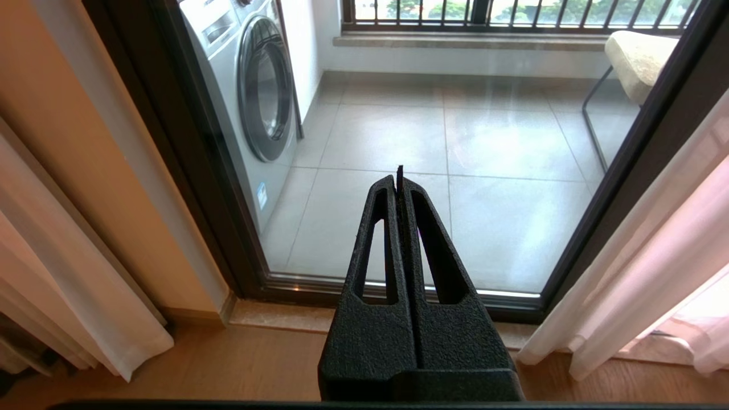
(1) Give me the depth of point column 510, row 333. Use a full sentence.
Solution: The camera sees point column 510, row 333 at a depth of 94.7 cm.
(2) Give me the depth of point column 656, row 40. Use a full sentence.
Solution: The camera sees point column 656, row 40 at a depth of 54.0 cm.
